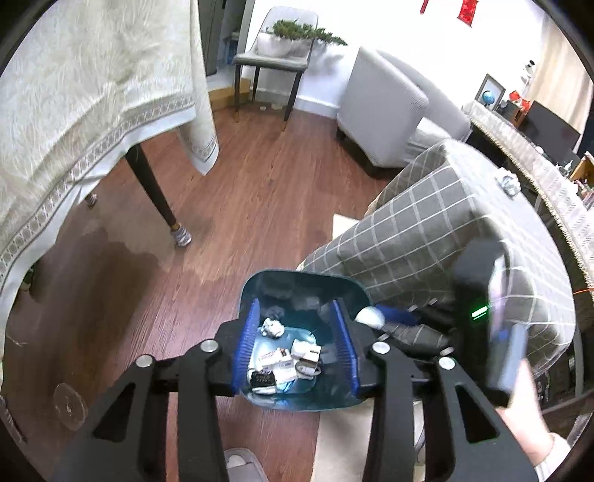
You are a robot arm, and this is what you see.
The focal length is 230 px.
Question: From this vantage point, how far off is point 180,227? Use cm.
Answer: 62

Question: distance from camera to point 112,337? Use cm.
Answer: 45

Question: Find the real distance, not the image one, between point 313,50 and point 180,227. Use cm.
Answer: 147

